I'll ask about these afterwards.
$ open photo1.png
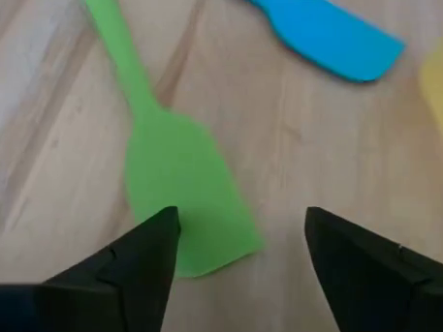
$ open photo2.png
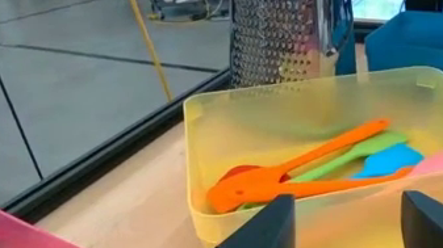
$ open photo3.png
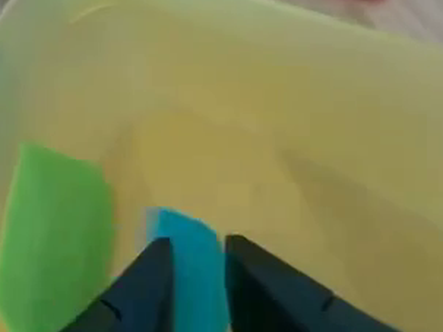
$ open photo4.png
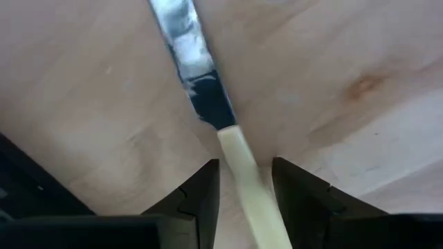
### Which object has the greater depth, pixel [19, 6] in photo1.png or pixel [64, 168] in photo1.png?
Pixel [19, 6] in photo1.png.

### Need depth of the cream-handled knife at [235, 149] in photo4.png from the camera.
11.4 cm.

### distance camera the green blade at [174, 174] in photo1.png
12.1 cm.

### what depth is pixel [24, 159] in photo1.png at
12.2 cm.

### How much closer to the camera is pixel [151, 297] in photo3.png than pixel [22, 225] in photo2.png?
18.1 cm.

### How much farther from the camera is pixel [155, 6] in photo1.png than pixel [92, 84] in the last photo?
4.9 cm.

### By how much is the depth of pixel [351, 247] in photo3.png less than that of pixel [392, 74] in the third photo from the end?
26.3 cm.

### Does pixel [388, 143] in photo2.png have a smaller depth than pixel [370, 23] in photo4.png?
No.

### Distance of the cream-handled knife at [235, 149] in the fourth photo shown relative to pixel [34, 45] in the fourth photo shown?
10.6 cm.

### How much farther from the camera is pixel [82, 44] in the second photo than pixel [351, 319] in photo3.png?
384.3 cm.

